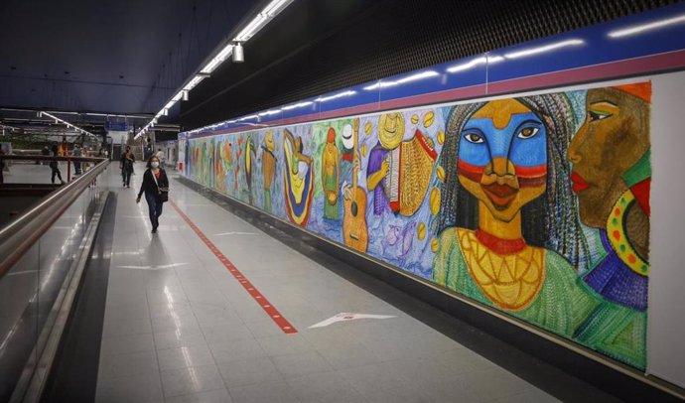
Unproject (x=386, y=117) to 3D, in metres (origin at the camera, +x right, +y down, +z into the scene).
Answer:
(0.54, -1.03, 5.79)

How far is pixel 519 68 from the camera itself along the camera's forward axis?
3.89m

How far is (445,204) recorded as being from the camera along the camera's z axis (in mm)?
4773

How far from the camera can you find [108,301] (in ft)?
16.4

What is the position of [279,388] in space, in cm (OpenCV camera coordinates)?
(-43, 129, 325)

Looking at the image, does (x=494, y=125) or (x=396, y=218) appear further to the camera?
(x=396, y=218)

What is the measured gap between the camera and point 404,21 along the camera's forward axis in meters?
5.76

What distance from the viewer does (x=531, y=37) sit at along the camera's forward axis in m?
3.91

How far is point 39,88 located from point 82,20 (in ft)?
49.0

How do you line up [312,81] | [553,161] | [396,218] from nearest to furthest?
1. [553,161]
2. [396,218]
3. [312,81]

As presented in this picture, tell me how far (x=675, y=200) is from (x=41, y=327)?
4137mm

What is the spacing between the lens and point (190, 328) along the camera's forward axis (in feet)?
14.3

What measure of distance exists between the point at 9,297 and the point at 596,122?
11.8 ft

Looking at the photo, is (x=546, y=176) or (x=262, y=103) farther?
(x=262, y=103)

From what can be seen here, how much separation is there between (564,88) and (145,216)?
994 cm

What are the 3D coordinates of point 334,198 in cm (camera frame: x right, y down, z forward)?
(-13, -5, 729)

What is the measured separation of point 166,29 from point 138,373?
30.2ft

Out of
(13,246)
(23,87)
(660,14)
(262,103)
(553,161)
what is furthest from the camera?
(23,87)

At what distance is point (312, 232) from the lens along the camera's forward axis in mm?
8094

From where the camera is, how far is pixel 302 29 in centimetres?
841

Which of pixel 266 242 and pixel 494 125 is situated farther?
pixel 266 242

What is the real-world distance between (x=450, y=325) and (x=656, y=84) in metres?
2.67

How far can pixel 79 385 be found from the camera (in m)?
3.19
